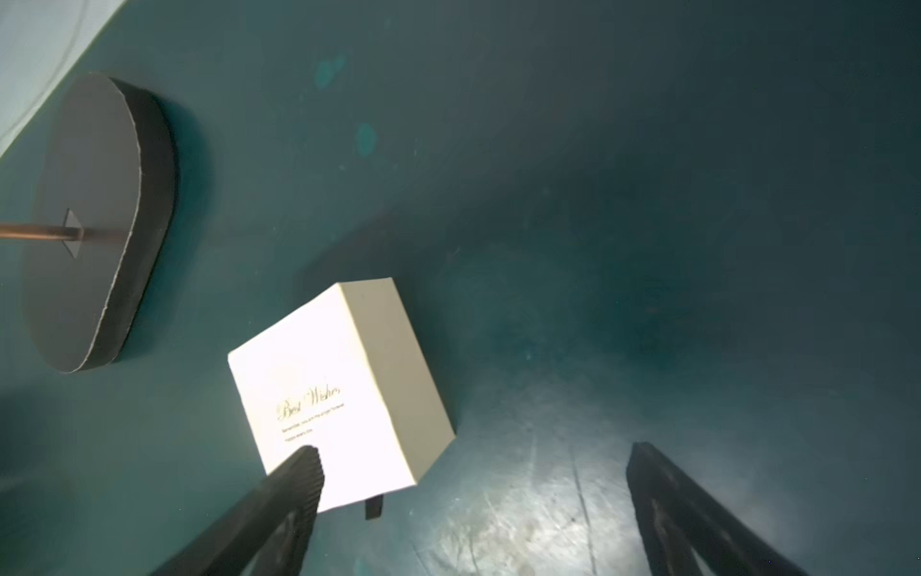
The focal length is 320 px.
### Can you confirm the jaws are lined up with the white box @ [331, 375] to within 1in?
no

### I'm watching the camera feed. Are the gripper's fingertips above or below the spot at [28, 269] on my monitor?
The gripper's fingertips appear below the spot at [28, 269] in the picture.

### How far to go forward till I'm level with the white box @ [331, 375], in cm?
4.4cm ahead.

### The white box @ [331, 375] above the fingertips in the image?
Yes.

